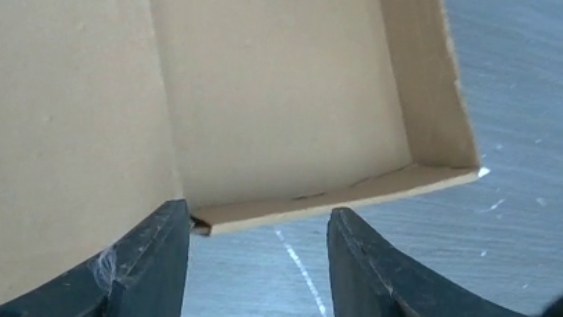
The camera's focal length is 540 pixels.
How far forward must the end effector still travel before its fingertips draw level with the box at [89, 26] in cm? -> 17.8 centimeters
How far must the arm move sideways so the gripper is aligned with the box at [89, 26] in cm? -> Left 10.1 centimeters
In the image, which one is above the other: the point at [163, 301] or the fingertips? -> The fingertips
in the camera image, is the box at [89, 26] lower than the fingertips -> No
